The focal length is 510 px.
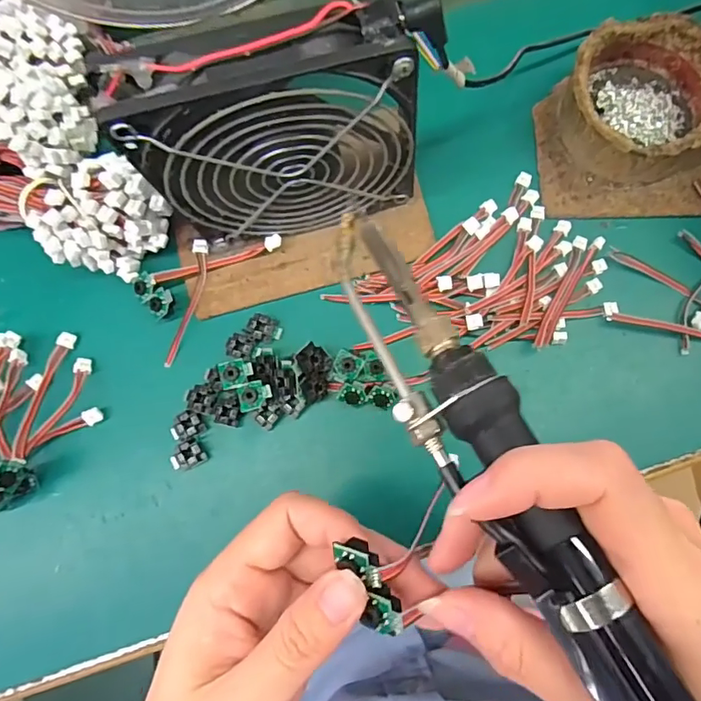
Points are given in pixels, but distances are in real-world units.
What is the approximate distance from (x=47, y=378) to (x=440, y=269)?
22.5 centimetres

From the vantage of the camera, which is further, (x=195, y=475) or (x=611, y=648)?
(x=195, y=475)

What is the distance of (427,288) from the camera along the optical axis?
28.8 centimetres

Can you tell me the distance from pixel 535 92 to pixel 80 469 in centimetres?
34.5

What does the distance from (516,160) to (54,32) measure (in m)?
0.271

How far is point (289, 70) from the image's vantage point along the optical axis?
0.187 metres

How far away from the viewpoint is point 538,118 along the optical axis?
0.304 metres

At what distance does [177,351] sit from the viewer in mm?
302

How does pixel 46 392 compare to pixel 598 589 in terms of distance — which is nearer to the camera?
pixel 598 589

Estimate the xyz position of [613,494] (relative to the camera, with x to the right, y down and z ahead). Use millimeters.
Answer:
(63, 34, 115)

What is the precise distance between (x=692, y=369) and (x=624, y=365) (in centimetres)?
3.9

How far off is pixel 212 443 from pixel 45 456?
0.307ft

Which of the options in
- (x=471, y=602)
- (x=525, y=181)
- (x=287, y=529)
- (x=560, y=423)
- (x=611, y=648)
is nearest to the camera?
(x=611, y=648)

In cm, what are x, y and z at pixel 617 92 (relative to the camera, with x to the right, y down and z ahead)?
(16.0, -15.3, 29.2)

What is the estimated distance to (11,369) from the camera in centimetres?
30.1

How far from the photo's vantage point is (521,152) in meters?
0.302

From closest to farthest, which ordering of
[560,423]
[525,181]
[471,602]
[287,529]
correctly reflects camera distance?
[471,602] < [287,529] < [560,423] < [525,181]

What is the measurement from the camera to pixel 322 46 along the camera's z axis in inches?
7.66

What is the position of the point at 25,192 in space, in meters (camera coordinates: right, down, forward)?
(-0.170, -0.083, 0.295)

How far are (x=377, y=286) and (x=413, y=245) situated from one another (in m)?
0.033

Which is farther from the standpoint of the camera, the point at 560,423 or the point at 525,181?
the point at 525,181

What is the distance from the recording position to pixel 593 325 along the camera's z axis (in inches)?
10.96

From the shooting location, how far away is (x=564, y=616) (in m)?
0.126
